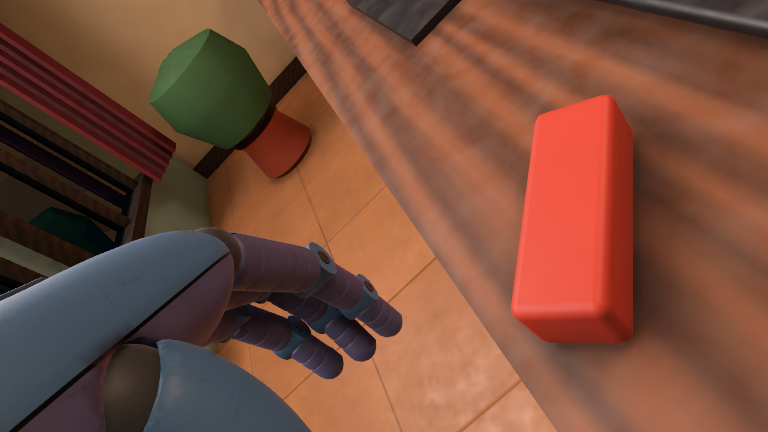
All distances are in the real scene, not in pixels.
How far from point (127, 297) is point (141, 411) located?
2.2cm

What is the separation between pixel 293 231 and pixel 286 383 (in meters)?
0.75

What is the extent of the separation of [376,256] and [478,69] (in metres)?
1.24

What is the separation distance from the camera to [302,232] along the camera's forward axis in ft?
7.14

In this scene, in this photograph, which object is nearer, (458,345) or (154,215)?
(458,345)

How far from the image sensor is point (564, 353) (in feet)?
1.03

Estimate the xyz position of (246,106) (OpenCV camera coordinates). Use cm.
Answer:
(-65.2, -51.9, 230.3)

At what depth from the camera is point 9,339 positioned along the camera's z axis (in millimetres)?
68

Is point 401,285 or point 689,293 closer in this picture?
point 689,293

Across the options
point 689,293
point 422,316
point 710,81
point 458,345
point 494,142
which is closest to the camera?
point 689,293

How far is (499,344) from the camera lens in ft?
1.14

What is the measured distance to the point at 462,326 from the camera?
1.33m

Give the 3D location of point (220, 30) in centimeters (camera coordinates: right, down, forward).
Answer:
(-101.4, -115.0, 301.1)

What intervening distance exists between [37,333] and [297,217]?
2240 millimetres

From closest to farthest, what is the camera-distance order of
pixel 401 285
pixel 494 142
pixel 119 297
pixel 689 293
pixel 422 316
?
pixel 119 297 → pixel 689 293 → pixel 494 142 → pixel 422 316 → pixel 401 285

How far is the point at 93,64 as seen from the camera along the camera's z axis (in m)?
2.89

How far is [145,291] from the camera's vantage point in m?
0.09

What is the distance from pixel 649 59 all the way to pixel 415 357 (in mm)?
1125

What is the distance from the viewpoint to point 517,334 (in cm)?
34.3

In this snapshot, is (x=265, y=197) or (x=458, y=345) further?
(x=265, y=197)

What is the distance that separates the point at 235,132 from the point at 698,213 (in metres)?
2.27

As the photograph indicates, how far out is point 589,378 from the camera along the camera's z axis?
0.30m

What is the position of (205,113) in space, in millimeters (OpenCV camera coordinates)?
(-809, -464, 2200)
